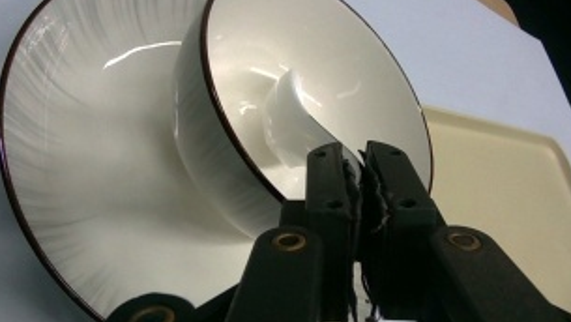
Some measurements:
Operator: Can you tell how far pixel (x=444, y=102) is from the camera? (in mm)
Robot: roughly 370 mm
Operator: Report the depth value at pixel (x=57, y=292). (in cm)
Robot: roughly 13.9 cm
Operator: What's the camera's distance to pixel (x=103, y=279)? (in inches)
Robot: roughly 5.3 in
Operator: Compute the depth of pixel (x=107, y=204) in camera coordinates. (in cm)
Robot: roughly 15.5 cm
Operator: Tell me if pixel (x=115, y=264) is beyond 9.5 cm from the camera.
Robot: yes
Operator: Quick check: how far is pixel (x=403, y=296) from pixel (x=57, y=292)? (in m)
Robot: roughly 0.116 m
